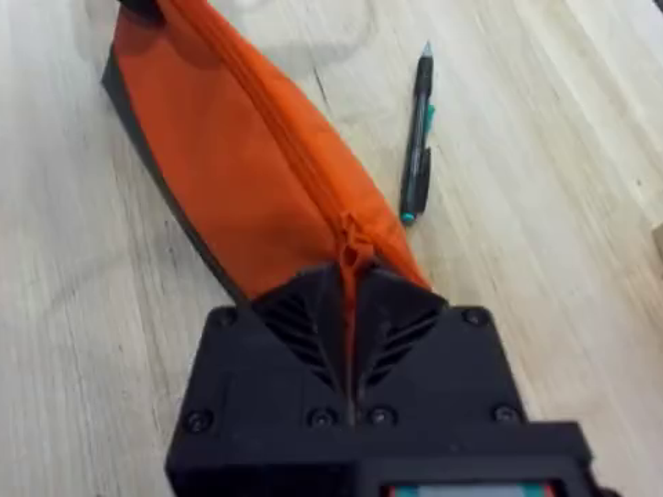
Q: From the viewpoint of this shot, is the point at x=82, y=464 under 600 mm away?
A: Yes
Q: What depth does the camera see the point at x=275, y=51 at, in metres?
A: 0.34 m.
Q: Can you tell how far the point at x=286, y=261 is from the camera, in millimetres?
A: About 223 mm from the camera.
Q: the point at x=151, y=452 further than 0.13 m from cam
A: Yes
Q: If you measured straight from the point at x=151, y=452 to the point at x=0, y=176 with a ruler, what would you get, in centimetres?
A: roughly 17 cm
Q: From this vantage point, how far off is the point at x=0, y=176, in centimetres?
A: That's 28 cm.
